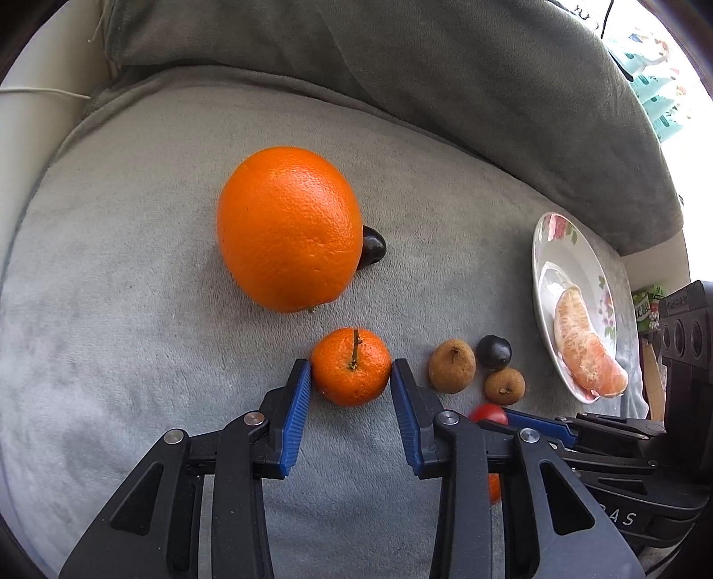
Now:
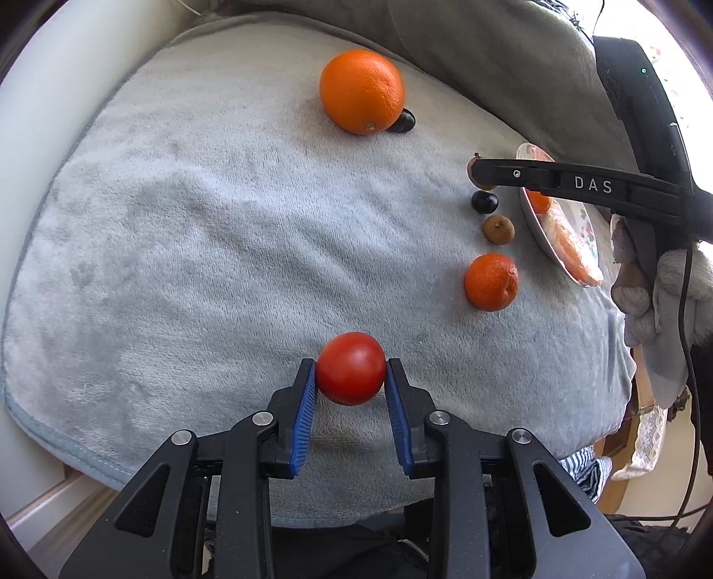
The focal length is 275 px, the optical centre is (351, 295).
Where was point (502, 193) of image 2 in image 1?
[511, 310]
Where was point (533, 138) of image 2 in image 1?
[540, 184]
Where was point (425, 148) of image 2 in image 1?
[404, 286]
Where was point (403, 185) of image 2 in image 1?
hidden
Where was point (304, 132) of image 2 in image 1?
[215, 324]
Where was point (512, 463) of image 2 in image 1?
on the gripper
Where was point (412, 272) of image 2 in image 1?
[387, 499]
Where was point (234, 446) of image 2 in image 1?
on the gripper
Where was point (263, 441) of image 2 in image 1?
on the gripper
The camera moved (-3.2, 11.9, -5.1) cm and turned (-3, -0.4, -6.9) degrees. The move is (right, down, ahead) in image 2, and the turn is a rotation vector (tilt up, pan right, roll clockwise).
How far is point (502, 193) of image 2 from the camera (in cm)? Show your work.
In image 1: (511, 310)
Lens distortion: too large to triangulate
Depth by eye ~ 23.3 cm
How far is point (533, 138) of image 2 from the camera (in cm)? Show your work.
In image 1: (540, 184)
Lens distortion: too large to triangulate
Depth by eye ~ 29.4 cm
